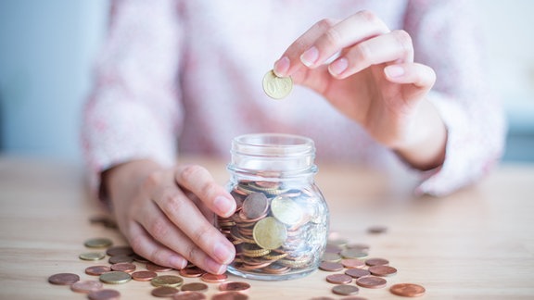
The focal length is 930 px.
The glass jar seen at column 275, row 207 is roughly 67 mm across.
From one end to the other, the copper coin seen at column 86, row 286 is roughly 19 mm.
Measured in 3D, the distance from the copper coin seen at column 86, row 286 to the glass jar seen at column 275, row 207 is 122 mm.
